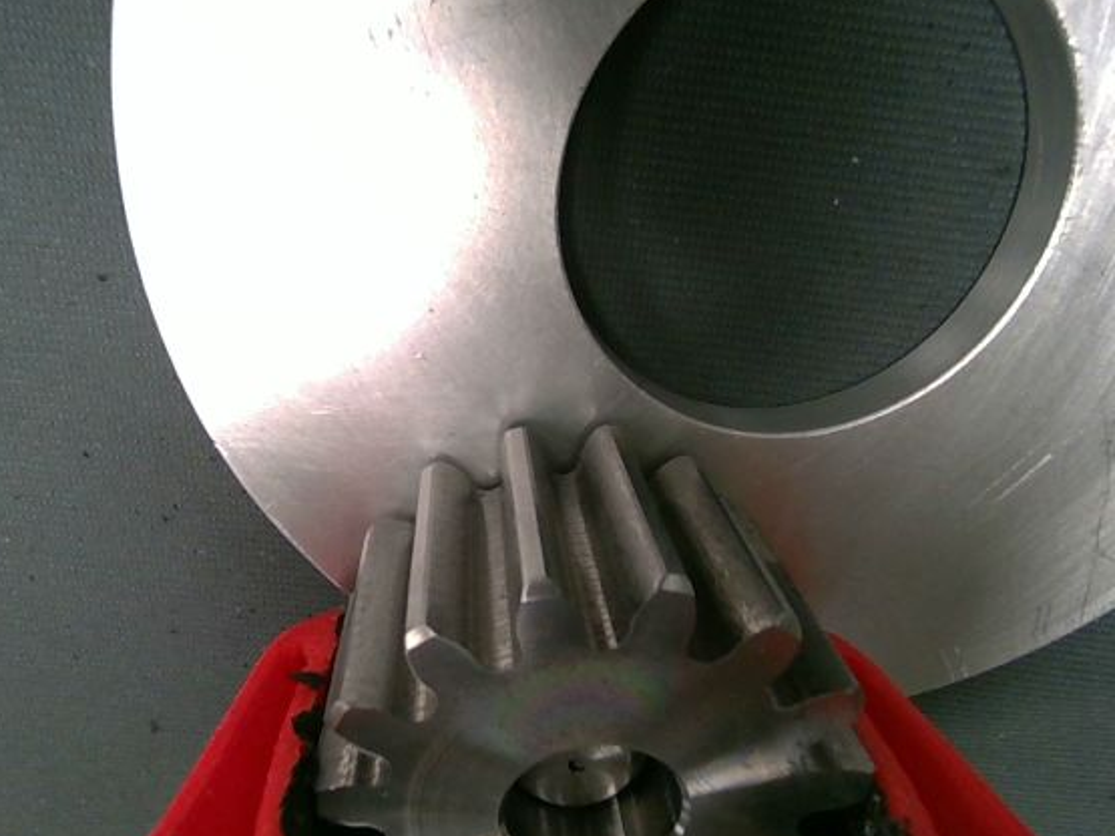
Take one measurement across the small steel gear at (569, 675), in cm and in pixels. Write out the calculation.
Actual size ≈ 4.4 cm
Edge pixels: (334, 675), (848, 675)
Size in pixels = 848 − 334 = 514 px
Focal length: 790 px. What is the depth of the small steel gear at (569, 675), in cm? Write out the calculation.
Distance from the camera = focal length × actual size ÷ size in pixels = 790 × 4.4 ÷ 514 = 6.8 cm
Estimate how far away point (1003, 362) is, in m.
0.086
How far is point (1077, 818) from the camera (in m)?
0.130
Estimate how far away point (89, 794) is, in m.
0.127
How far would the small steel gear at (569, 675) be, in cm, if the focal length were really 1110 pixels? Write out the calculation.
Distance from the camera = focal length × actual size ÷ size in pixels = 1110 × 4.4 ÷ 514 = 9.5 cm
